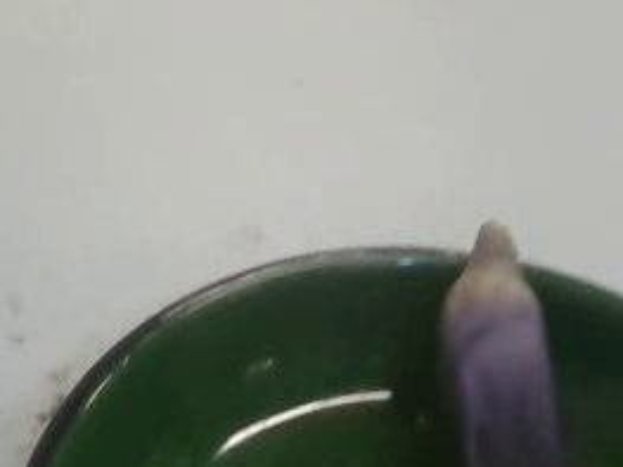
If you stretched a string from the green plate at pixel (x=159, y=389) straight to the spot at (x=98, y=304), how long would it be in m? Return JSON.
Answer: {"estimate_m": 0.058}
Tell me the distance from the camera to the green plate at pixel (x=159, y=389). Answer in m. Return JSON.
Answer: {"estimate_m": 0.376}
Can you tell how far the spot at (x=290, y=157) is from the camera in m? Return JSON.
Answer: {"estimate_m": 0.490}
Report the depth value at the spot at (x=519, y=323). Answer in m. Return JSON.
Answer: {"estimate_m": 0.389}
